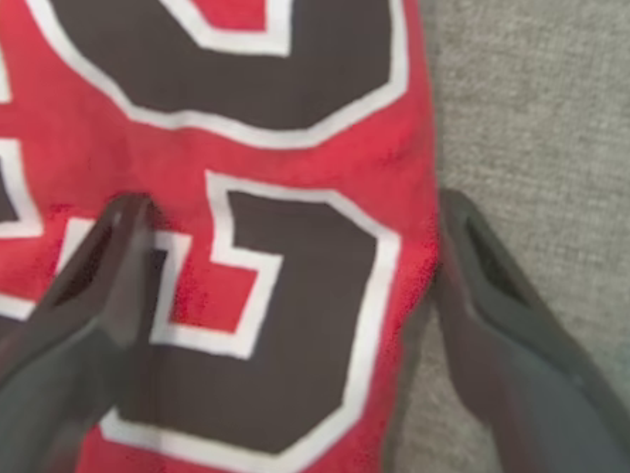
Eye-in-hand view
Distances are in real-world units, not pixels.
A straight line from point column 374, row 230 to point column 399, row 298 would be 0.9 centimetres long.
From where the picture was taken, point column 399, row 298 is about 9.3 centimetres away.
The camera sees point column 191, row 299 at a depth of 9.7 centimetres.
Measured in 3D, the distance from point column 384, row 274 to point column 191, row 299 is 2.7 centimetres.
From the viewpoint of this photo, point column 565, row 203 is 9.8 centimetres away.
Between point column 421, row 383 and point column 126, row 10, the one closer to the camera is point column 126, row 10.
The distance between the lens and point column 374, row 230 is 9.3 centimetres.
